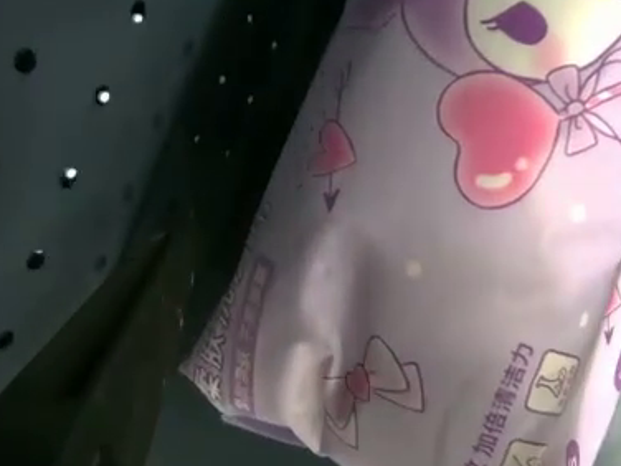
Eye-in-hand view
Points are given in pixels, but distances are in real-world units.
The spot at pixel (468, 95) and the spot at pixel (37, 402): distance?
0.093 meters
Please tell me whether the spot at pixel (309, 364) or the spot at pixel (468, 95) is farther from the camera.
the spot at pixel (309, 364)
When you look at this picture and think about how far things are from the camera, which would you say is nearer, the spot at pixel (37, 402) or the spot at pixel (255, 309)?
the spot at pixel (37, 402)
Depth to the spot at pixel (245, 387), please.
0.137 meters
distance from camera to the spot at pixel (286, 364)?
0.127 meters
